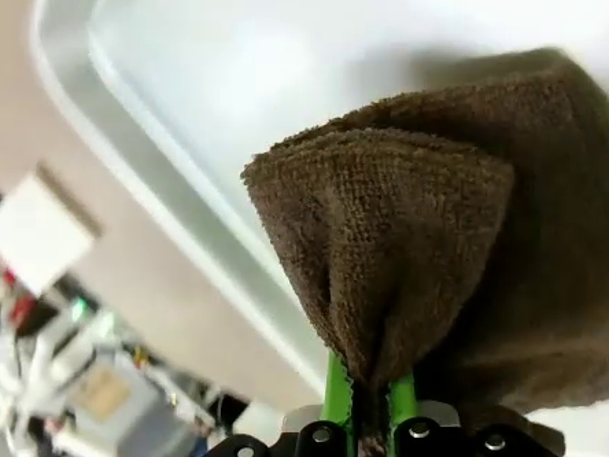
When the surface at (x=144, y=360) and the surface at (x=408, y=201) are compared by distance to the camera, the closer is the surface at (x=408, y=201).
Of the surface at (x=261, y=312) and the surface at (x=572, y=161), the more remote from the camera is the surface at (x=261, y=312).
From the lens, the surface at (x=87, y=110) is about 241 mm away.
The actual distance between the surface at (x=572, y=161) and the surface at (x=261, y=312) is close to 213 mm.
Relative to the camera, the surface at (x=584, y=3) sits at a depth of 89 mm.
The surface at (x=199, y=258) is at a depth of 283 mm.
